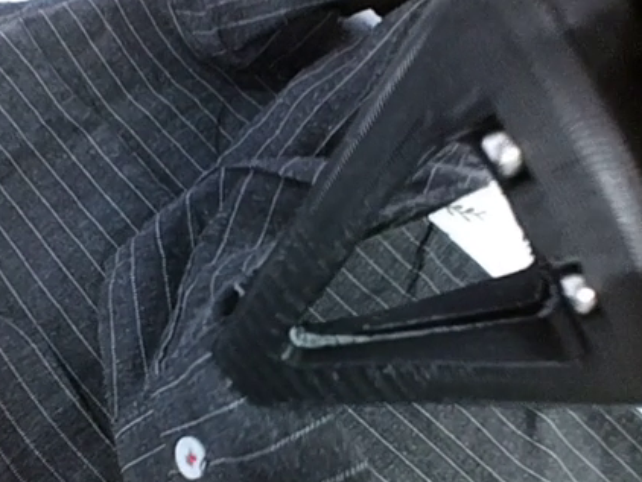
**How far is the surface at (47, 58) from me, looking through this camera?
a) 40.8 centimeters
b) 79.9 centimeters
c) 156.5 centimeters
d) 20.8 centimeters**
d

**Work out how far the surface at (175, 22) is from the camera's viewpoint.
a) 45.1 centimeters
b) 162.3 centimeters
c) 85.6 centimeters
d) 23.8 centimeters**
d

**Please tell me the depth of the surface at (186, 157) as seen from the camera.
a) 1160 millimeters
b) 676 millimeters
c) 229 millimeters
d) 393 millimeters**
c

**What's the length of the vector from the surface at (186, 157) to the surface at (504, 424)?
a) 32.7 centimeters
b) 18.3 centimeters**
b

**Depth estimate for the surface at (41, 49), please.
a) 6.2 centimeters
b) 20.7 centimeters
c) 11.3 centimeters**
b

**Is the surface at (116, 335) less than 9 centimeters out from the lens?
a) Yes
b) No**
b

